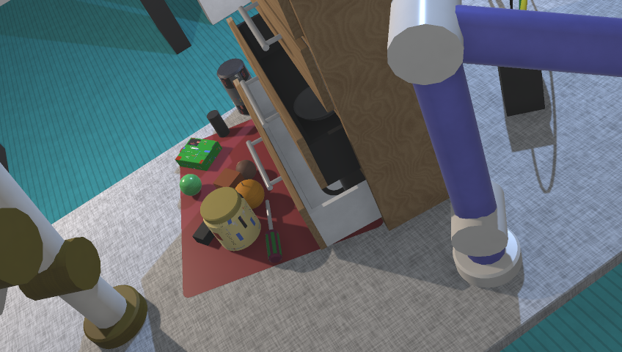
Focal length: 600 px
What is the depth value of the box at [199, 154] (centimeters)?
Answer:
132.3
The ball at [190, 185] and the jar at [230, 218]: which of them is farther from the lens?
Answer:
ball
What is the depth value of the screwdriver at [272, 239] (centimeters)?
Answer:
108.3
Determine whether the surface at [494, 60] is positioned farther from the camera than the surface at [424, 171]. Yes or no?
Answer:
no
